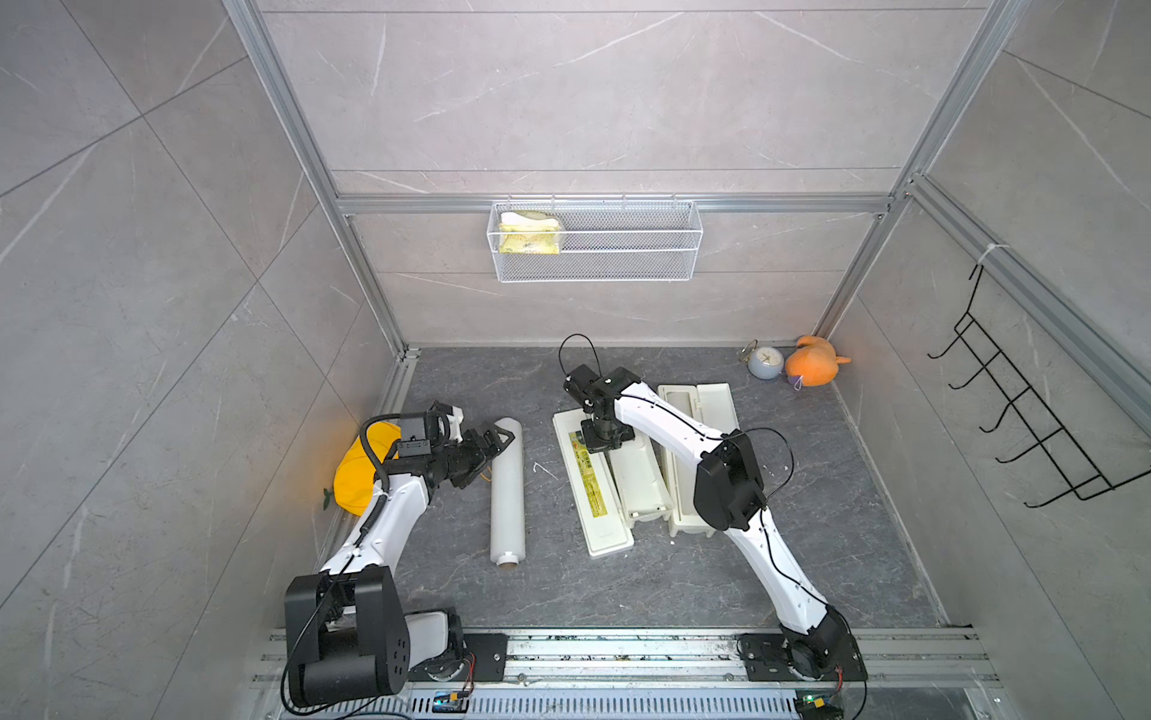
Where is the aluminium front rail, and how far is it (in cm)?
(538, 658), 76.3 cm
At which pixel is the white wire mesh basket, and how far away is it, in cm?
(553, 240), 88.4 cm
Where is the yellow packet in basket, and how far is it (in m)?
(520, 232), 0.885 m
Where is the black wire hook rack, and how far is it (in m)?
(1085, 481), 0.588 m
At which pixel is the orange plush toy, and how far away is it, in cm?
(814, 359), 109.3 cm
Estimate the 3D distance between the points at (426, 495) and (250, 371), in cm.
39.3
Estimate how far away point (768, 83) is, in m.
0.780
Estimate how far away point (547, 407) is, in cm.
110.2
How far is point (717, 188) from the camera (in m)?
0.922
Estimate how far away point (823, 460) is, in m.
1.005
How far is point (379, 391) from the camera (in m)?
1.191
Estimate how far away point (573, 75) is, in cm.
76.2
